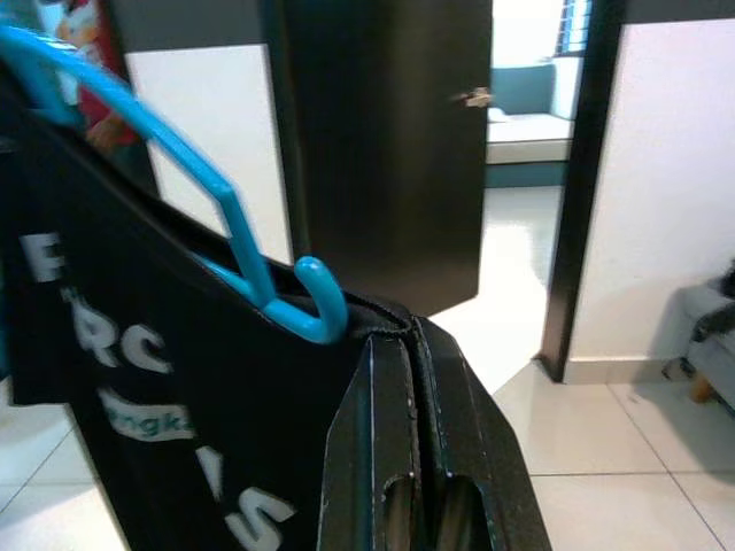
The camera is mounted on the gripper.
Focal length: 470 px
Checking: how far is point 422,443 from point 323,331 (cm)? 4.2 centimetres
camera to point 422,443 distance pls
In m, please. 0.072 metres
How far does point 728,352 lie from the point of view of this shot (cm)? 104.2 centimetres
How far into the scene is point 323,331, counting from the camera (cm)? 10.8 centimetres
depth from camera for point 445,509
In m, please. 0.066 metres
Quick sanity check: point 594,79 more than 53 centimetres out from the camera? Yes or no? yes
